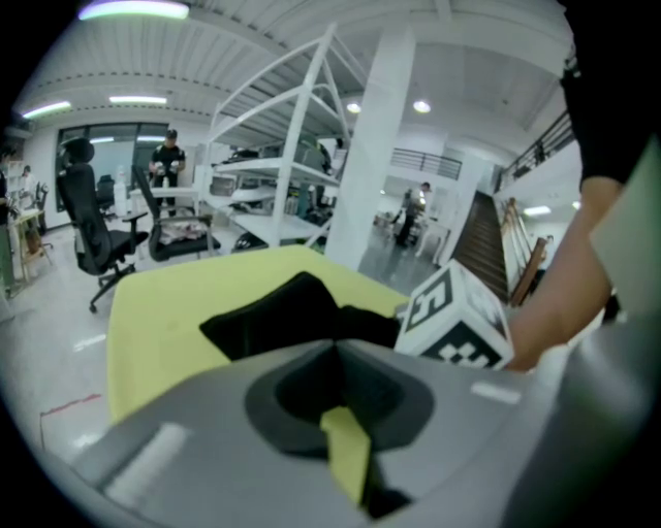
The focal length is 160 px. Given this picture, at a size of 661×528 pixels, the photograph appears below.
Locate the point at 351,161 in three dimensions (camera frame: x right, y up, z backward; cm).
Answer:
(12.4, 68.8, -91.8)

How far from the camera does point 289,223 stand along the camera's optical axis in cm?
126.7

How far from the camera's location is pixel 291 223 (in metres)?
1.289

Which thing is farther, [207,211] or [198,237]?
[207,211]

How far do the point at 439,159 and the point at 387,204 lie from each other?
2.814 meters

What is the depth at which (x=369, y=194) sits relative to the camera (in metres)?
0.965

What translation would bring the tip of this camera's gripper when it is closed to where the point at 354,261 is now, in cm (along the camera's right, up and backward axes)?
(15.9, 7.8, -107.3)

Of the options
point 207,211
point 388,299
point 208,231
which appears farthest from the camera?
point 207,211

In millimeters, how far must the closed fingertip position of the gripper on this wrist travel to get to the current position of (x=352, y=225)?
1013

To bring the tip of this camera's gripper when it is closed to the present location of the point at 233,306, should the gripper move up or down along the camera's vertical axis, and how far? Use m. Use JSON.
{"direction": "down", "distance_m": 0.028}

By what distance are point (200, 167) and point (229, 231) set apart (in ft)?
10.318

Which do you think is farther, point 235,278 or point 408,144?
point 408,144

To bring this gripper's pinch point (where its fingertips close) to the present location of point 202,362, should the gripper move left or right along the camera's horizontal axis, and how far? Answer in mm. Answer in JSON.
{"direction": "left", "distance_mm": 186}

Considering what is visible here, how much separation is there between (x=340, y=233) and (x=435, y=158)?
6457 mm

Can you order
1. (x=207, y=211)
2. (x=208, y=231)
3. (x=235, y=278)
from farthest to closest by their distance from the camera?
1. (x=207, y=211)
2. (x=208, y=231)
3. (x=235, y=278)

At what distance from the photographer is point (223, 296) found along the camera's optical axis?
27.7cm

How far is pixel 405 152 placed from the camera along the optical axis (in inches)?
205.72

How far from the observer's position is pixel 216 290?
0.932 ft

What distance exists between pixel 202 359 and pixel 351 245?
1045mm

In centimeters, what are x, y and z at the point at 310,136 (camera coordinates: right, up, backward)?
(-15.2, 86.1, -86.4)

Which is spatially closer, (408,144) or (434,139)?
(434,139)

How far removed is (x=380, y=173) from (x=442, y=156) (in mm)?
6230

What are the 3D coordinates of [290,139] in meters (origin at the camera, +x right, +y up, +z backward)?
(-0.206, 0.611, -0.625)

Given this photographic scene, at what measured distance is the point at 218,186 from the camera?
3.683 meters

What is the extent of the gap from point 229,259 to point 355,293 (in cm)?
37.5

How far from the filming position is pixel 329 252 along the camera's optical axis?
46.69 inches

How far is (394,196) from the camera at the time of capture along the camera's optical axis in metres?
6.175
